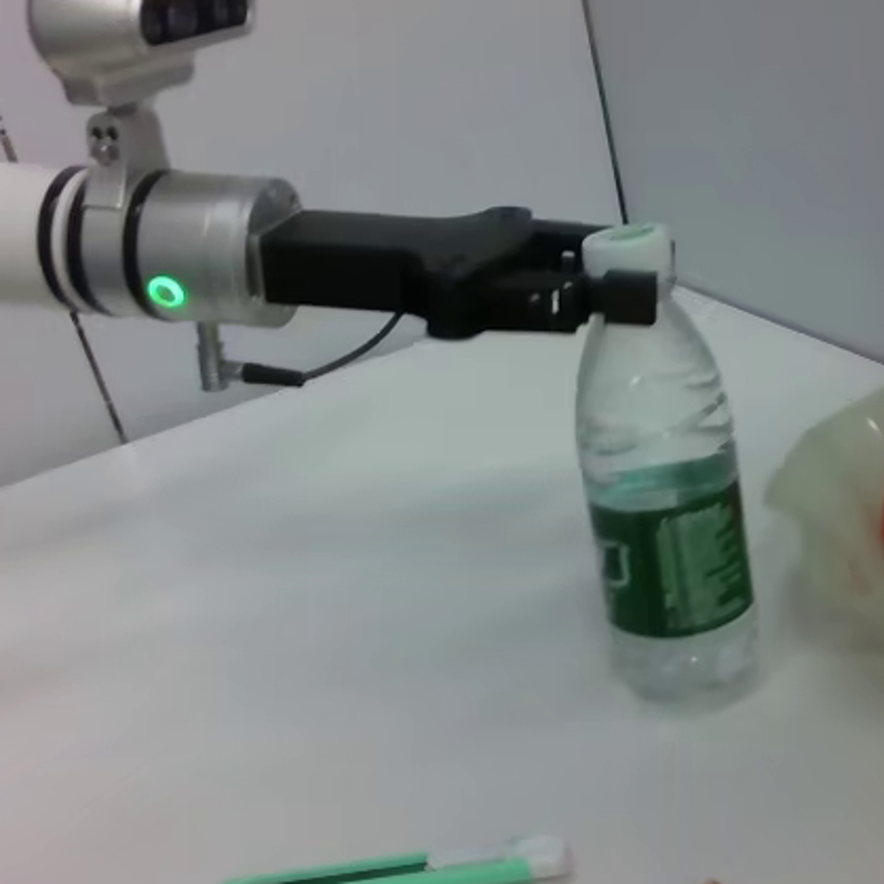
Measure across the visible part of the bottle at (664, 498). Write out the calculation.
Physical size ~ 17.9 cm
Opposite edges: (625, 226), (692, 694)
Size in the image = sqrt((692 - 625)**2 + (694 - 226)**2) = 473 px
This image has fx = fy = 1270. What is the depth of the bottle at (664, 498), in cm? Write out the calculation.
Depth = focal length * physical size / size in the image = 1270 * 17.9 / 473 = 48.1 cm
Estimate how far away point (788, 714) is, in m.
0.488
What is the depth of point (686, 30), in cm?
82.1
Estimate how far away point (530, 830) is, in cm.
45.7
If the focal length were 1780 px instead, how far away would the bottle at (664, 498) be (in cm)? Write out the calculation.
Depth = focal length * physical size / size in the image = 1780 * 17.9 / 473 = 67.4 cm
